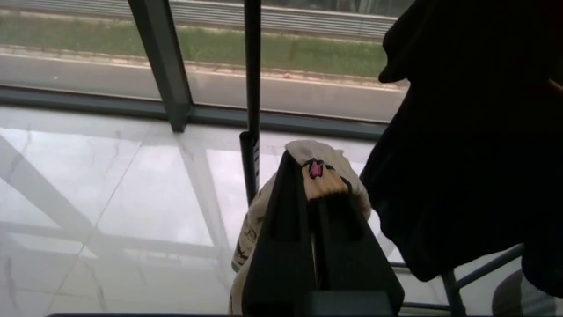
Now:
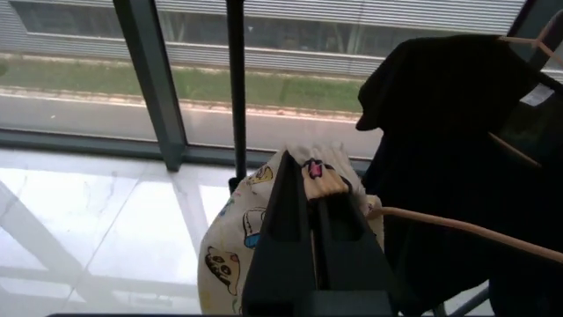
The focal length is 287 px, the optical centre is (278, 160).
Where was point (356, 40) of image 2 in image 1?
out of view
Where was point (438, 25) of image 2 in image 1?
out of view
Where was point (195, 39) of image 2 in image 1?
out of view
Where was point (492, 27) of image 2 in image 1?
out of view
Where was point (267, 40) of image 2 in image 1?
out of view
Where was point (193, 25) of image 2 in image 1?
out of view
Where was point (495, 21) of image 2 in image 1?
out of view
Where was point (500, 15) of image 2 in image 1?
out of view
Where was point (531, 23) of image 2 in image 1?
out of view
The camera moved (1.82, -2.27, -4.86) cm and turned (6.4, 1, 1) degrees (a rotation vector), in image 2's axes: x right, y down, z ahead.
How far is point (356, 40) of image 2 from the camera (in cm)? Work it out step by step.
Match in image 1: out of view, so can't triangulate
Estimated depth ≈ 121.0 cm
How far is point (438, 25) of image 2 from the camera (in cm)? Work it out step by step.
Match in image 1: out of view, so can't triangulate
Estimated depth ≈ 116.0 cm
